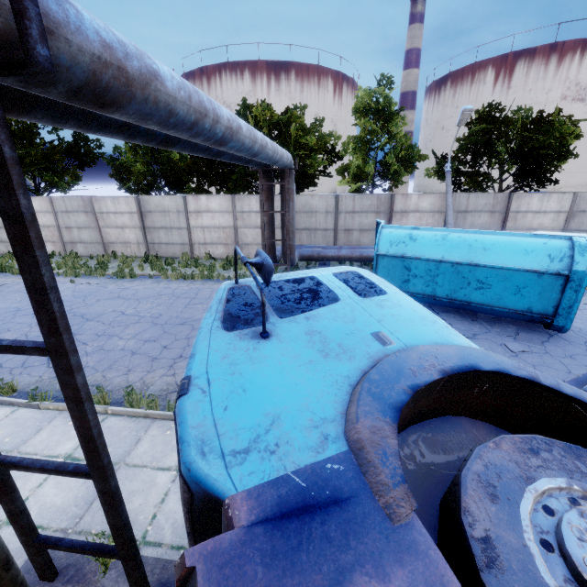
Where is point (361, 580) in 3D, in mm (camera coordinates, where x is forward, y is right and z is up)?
(1081, 252, -1056)

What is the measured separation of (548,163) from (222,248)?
67.2 ft

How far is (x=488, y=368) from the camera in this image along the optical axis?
6.66 feet

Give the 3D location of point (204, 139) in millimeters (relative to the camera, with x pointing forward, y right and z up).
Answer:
(3846, -1160, 2013)

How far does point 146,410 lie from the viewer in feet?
18.8

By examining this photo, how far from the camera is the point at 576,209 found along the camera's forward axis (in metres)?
14.7

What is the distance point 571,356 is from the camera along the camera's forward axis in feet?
25.0

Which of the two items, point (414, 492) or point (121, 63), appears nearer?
point (414, 492)

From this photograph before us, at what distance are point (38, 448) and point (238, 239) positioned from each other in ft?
44.9

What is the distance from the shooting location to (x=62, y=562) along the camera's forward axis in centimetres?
306

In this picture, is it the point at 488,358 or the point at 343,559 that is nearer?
the point at 343,559

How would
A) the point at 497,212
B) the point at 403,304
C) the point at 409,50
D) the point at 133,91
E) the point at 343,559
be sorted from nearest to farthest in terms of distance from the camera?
the point at 343,559
the point at 133,91
the point at 403,304
the point at 497,212
the point at 409,50

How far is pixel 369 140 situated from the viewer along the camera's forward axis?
20016 mm

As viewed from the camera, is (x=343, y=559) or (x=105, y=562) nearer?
(x=343, y=559)

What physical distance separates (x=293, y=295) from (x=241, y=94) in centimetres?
8165

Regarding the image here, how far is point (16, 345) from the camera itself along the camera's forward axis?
1881 mm

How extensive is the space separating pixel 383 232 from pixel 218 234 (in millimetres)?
10436

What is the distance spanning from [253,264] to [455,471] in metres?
2.10

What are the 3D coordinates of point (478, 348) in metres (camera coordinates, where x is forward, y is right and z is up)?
(2.21, 1.39, -0.42)

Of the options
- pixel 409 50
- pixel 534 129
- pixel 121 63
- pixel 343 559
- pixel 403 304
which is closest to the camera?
pixel 343 559

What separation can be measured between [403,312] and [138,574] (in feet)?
11.1

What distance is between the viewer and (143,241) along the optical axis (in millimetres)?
18156

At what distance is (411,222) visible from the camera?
15.9 m
